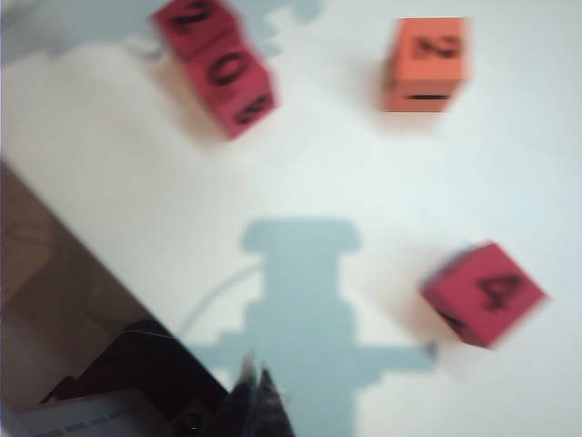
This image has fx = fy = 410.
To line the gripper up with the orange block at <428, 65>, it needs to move 10.0 cm to the right.
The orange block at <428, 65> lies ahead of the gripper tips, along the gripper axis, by 25.4 cm.
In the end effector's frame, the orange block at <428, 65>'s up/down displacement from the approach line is 1.8 cm up.
